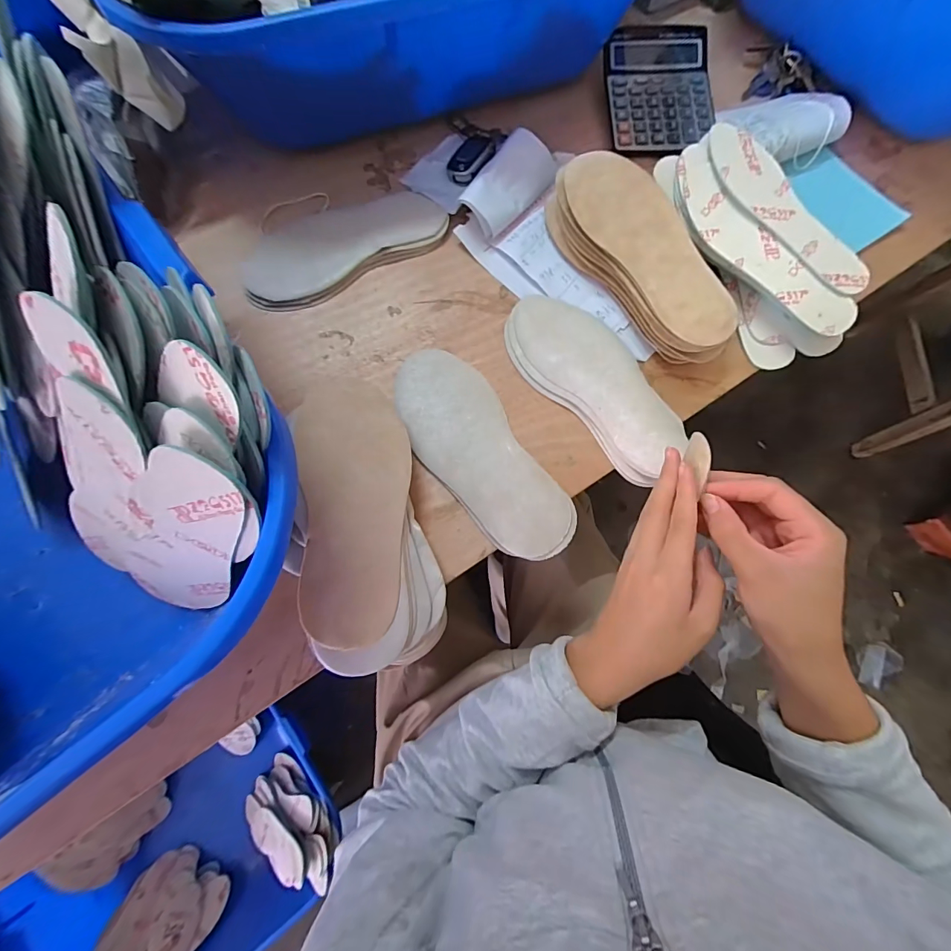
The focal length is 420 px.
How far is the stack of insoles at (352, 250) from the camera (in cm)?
47.5
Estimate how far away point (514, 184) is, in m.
0.463
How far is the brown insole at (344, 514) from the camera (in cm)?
36.1
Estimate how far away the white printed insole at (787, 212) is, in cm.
42.7
